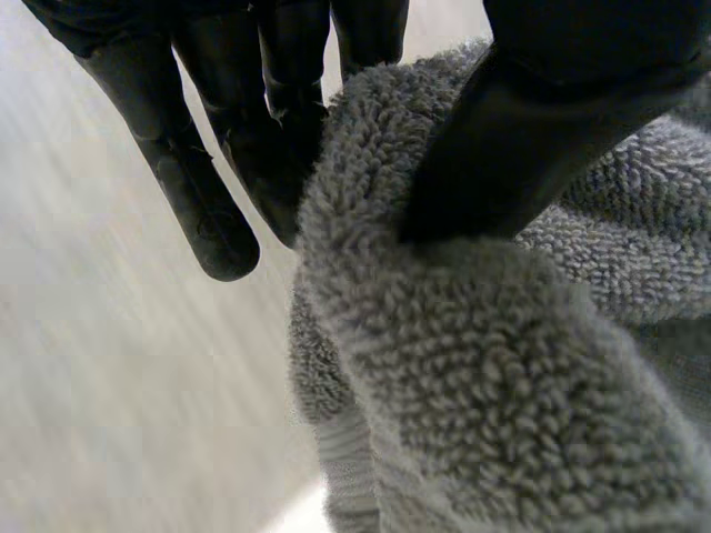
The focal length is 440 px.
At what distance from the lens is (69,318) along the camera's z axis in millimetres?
455

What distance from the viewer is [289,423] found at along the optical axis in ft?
1.842

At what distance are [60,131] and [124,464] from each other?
368 millimetres

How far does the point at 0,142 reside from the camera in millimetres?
442

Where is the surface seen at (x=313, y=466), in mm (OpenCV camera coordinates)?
(-56, 259, 572)

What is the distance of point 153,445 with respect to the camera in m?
0.483

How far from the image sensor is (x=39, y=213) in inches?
17.76

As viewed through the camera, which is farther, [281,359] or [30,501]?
[281,359]

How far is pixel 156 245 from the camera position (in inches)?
19.83

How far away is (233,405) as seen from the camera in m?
0.530

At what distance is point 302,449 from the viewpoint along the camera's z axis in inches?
22.30

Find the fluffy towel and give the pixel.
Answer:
[500, 368]

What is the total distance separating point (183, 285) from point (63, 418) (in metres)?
0.180

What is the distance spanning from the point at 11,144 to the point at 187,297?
9.22 inches

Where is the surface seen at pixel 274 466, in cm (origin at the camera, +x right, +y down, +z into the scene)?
(-10.3, 24.8, 54.7)

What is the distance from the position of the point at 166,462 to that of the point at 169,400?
6.9cm

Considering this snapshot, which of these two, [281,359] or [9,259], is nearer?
[9,259]
